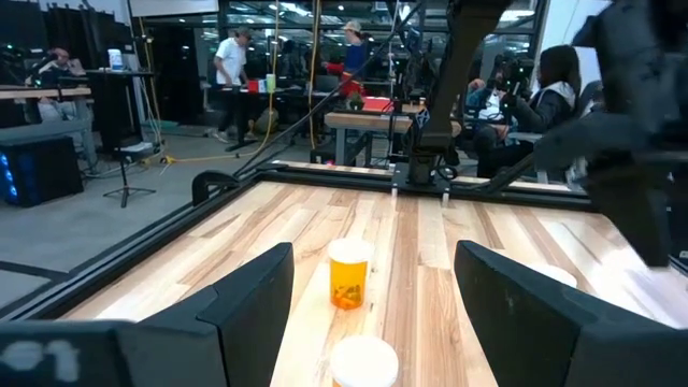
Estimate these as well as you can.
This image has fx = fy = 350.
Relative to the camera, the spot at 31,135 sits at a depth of 2.7m.
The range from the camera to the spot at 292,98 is 3.8m.
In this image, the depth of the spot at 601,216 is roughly 0.7m.
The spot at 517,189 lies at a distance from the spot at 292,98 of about 3.4m.
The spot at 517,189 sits 0.8m from the camera.
